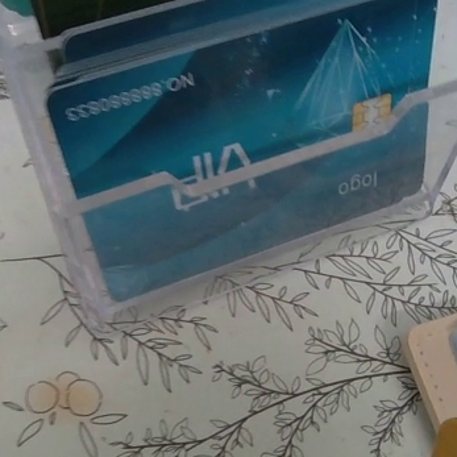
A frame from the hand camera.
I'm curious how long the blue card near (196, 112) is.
8.9 cm
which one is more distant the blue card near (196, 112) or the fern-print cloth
The fern-print cloth
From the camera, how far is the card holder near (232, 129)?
11.7 cm
